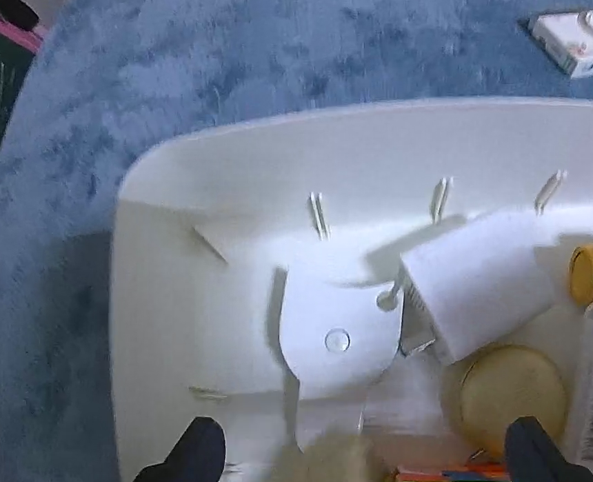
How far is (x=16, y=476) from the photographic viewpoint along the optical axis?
0.197 m

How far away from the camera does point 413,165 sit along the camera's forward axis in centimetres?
17.0

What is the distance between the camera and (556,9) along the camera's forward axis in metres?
0.267

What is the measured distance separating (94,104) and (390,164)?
242mm

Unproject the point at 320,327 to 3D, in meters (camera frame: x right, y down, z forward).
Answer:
(0.010, 0.037, 0.180)

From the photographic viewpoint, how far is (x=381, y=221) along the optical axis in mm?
210

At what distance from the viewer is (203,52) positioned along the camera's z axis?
0.289 m

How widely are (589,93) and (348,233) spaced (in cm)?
20.2

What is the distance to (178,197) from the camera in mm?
166

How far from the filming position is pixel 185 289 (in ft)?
0.584

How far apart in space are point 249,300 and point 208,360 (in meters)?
0.038

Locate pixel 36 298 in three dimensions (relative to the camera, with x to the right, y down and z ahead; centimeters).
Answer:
(-17.1, 2.9, 23.7)

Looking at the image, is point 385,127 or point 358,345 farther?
point 358,345

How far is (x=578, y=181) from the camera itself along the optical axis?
0.589 ft

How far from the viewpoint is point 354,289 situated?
18.5 cm

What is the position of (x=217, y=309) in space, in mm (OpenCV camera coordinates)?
(-39, 33, 206)

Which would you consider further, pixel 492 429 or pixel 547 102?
pixel 492 429

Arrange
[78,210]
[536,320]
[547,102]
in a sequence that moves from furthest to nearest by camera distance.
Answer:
1. [78,210]
2. [536,320]
3. [547,102]

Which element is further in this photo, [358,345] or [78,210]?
[78,210]

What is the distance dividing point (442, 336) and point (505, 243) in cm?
5.1

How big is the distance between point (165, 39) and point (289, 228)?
0.694 feet

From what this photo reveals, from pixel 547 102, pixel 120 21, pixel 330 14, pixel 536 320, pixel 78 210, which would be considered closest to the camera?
pixel 547 102

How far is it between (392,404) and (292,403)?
4.7 centimetres
